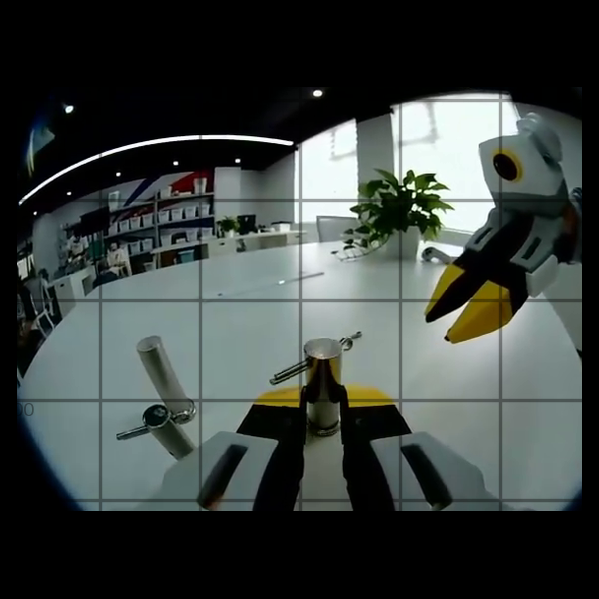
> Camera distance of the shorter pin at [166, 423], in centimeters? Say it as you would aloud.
six centimetres
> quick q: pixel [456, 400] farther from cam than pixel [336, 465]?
yep
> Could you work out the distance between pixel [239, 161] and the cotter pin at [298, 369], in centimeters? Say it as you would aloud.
six hundred nineteen centimetres
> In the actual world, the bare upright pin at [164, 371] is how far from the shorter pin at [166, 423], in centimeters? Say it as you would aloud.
six centimetres
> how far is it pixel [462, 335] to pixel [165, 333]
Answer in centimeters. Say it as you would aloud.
thirty-three centimetres
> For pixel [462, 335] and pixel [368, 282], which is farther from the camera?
pixel [368, 282]
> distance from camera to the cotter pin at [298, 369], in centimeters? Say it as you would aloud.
ten centimetres
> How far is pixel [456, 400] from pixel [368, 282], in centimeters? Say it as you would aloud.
thirty-three centimetres
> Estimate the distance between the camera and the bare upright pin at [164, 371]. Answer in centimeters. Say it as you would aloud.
eleven centimetres
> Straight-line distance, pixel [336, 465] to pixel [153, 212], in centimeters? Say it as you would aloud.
five hundred fifty-eight centimetres
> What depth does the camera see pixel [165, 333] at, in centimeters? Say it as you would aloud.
twenty-five centimetres
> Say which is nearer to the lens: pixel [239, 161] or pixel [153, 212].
pixel [153, 212]
